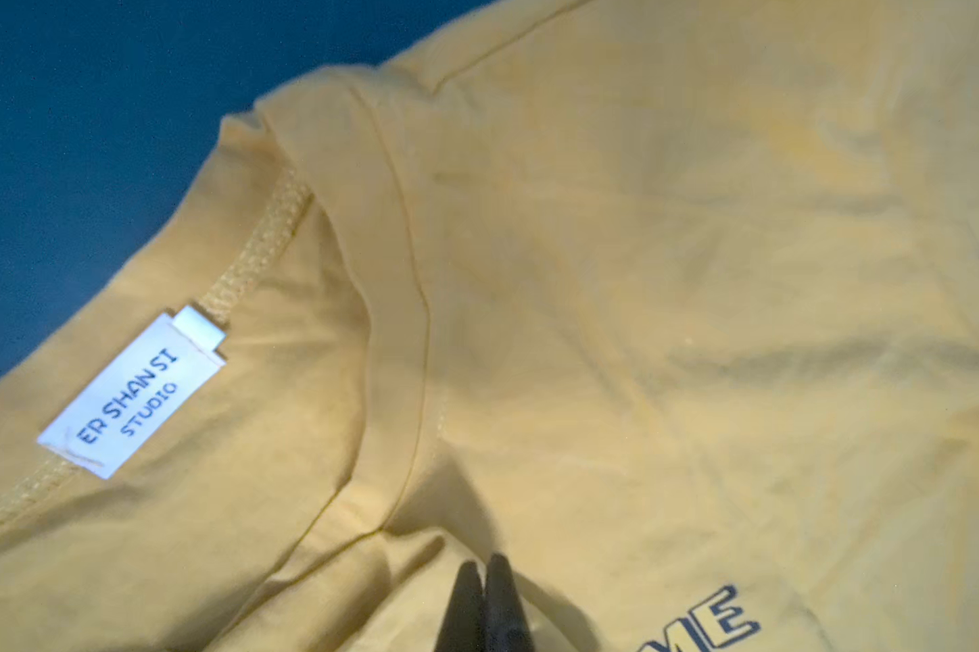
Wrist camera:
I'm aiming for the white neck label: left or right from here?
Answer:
left
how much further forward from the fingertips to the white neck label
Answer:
The white neck label: 1.0 in.
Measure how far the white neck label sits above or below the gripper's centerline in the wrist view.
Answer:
That's 0.8 in up, gripper frame.
